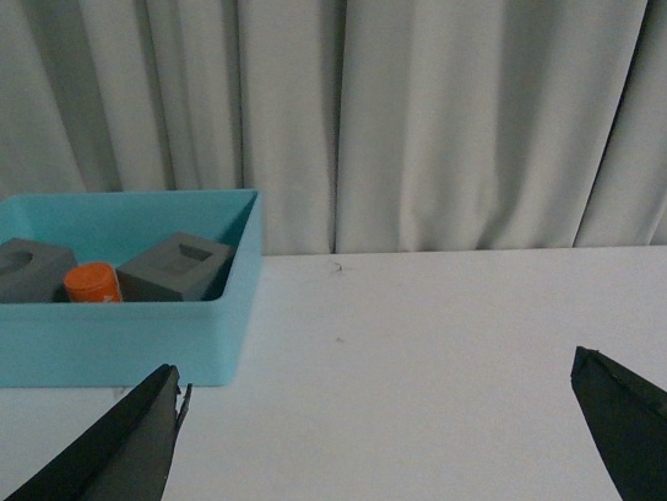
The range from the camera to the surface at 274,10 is 48.8 centimeters.
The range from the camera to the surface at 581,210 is 62.3 centimeters.
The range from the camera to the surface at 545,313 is 54.2 centimeters.
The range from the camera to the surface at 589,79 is 52.7 centimeters.
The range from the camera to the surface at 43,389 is 44.4 centimeters.
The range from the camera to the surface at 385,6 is 48.2 centimeters.
